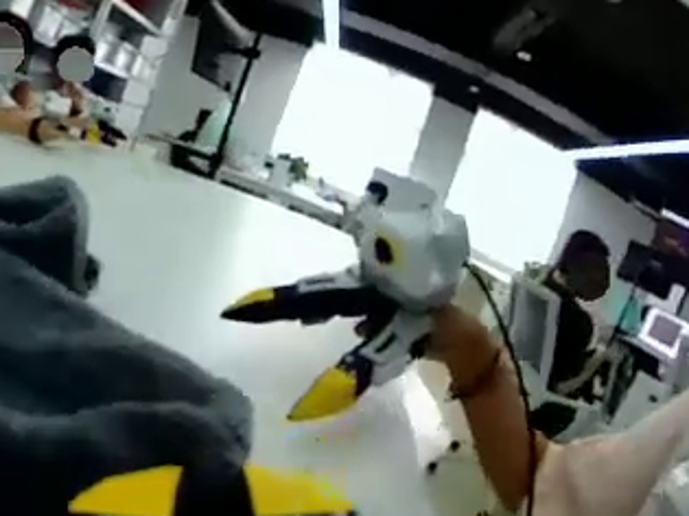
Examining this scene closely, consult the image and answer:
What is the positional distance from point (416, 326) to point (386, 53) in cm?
627.2

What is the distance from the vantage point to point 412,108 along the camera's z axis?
6.155m

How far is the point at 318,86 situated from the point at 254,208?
16.861 ft

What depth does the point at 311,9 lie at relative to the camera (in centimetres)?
509.6

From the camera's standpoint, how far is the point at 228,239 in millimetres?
803

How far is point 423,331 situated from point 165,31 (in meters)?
5.362

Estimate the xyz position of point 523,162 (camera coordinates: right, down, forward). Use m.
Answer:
(2.702, -1.351, 6.326)

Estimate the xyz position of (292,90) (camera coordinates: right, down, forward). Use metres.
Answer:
(-0.651, -2.298, 6.011)

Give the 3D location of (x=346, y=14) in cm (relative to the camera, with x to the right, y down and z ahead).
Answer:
(16.9, -301.0, 517.7)

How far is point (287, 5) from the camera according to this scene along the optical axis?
5.298m

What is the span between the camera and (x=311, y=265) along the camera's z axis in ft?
2.912

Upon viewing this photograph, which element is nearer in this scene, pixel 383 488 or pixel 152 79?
pixel 383 488

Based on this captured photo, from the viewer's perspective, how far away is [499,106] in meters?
6.060

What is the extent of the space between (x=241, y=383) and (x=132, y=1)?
17.943 ft

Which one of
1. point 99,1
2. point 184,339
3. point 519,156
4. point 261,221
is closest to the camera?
point 184,339

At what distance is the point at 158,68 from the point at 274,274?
5.146m

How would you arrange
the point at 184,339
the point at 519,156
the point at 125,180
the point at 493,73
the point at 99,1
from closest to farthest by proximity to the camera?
the point at 184,339 → the point at 125,180 → the point at 99,1 → the point at 493,73 → the point at 519,156

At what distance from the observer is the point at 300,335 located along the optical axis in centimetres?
49.4

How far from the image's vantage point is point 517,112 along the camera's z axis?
6063 millimetres

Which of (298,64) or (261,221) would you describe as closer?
(261,221)

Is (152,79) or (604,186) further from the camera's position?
(604,186)

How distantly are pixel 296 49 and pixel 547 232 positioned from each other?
14.694 feet

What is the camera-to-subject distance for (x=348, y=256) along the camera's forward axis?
1215mm
